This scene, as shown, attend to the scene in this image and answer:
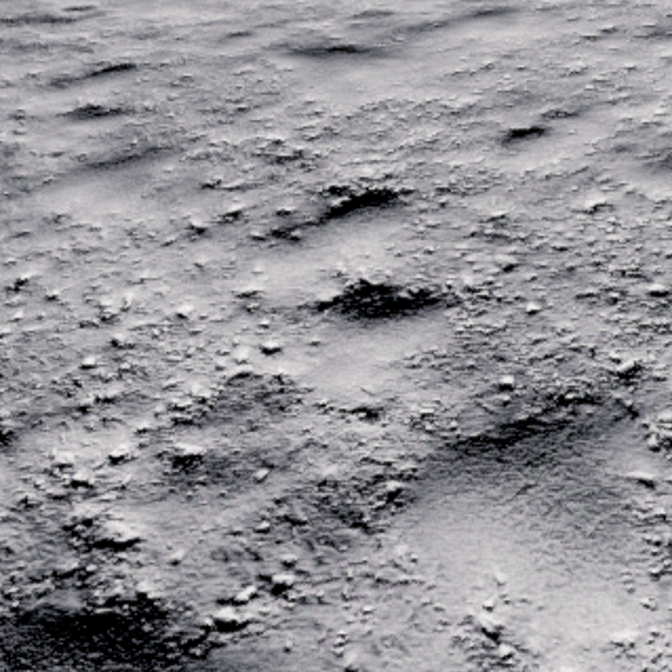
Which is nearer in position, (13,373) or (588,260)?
(588,260)

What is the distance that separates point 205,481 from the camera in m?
2.90

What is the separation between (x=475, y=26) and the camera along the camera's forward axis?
670cm

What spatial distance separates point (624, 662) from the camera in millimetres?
2010

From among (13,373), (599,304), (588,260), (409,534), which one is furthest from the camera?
(13,373)

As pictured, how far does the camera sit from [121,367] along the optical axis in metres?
3.58

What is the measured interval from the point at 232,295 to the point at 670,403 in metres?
2.35

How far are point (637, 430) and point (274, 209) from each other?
277cm

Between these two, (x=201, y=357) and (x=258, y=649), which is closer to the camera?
(x=258, y=649)

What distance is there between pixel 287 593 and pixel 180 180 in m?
3.50

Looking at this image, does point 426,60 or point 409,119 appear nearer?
point 409,119

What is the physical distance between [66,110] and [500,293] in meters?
4.89

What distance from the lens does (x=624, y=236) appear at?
3527mm

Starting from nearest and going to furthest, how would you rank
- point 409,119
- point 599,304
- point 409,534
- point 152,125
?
1. point 409,534
2. point 599,304
3. point 409,119
4. point 152,125

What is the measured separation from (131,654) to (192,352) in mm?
1504

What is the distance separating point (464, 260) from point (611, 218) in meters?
0.91

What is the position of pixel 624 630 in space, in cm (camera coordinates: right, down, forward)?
(92, 93, 208)

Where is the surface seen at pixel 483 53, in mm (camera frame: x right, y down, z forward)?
(1393, -2650, 6043)

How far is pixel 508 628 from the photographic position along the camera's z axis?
7.12 feet

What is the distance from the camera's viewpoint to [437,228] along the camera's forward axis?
396cm

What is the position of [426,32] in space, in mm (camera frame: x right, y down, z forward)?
(961, -3165, 6780)

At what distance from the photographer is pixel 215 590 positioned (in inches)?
98.9

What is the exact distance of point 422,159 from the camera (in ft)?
15.2
